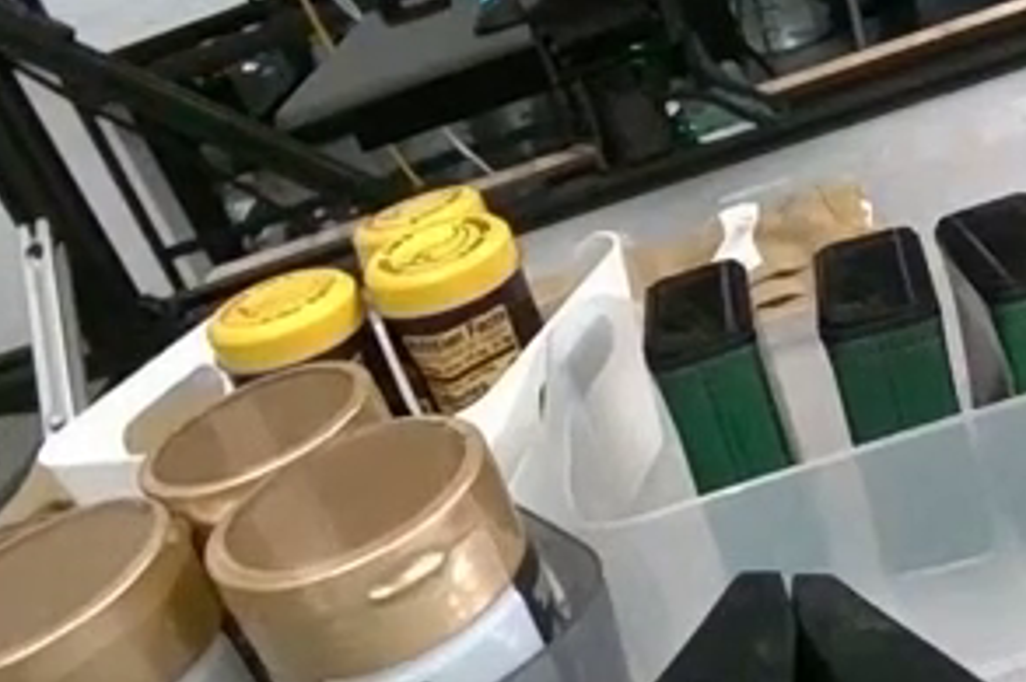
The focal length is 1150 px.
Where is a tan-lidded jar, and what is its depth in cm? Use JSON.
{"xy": [393, 596], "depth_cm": 20.4}
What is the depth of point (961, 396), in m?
0.319
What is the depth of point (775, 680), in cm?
8.1
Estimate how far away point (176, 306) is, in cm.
76.8
